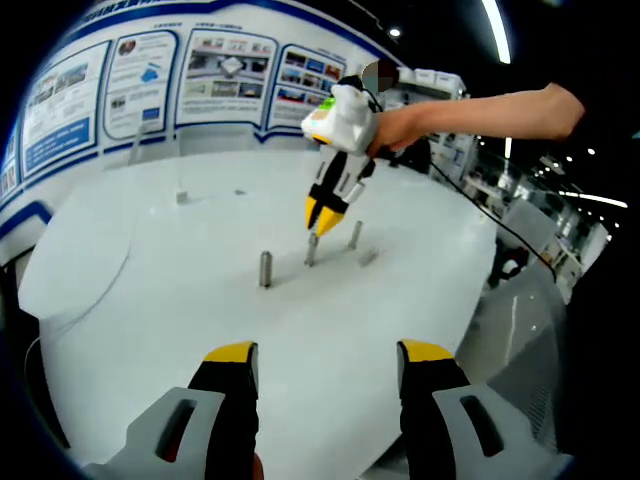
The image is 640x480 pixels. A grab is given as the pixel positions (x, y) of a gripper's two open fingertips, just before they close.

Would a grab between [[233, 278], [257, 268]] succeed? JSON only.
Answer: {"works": false, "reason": "finger_hits_object"}

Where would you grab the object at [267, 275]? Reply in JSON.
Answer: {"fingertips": [[249, 263], [281, 280]]}

